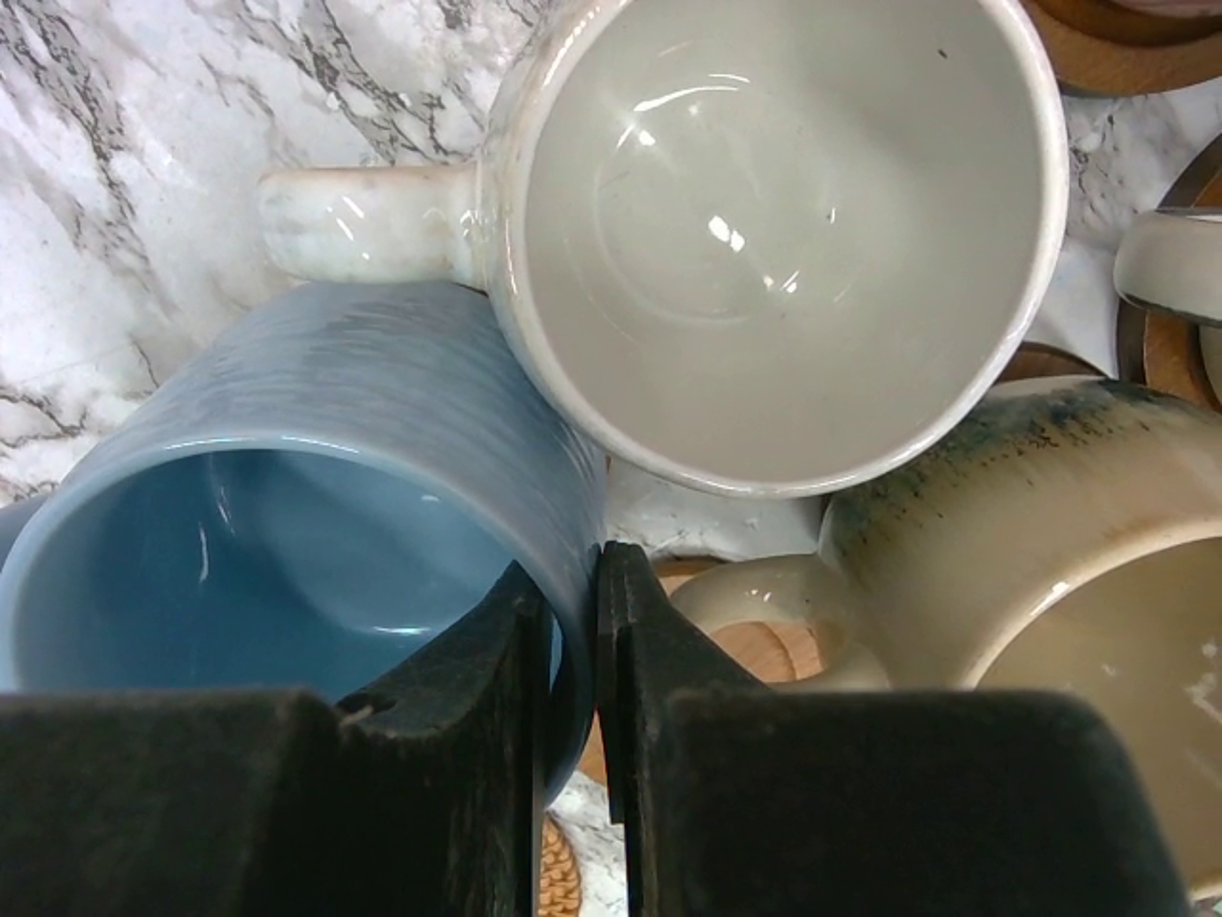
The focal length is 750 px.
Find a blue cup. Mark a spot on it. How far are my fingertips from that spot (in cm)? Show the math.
Where the fingertips would meet: pixel (580, 554), depth ~ 14.9 cm
Blue cup: pixel (325, 491), depth ~ 18.6 cm
Ahead = object depth - fingertip depth = 18.6 - 14.9 = 3.7 cm
Right of the fingertips ~ -6.5 cm
Down from the fingertips ~ -1.1 cm
Straight-line distance = sqrt(ahead**2 + right**2 + down**2) = sqrt(3.7**2 + (-6.5)**2 + (-1.1)**2) = 7.6 cm
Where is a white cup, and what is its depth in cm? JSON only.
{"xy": [757, 230], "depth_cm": 17.6}
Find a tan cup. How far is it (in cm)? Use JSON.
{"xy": [1041, 553], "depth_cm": 12.2}
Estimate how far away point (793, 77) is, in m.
0.15
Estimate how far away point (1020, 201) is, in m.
0.11
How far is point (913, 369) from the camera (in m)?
0.12
